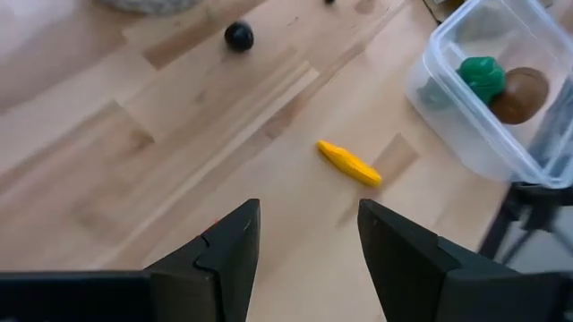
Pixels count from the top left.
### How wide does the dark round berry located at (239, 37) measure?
0.023 m

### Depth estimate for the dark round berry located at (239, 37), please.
0.242 m

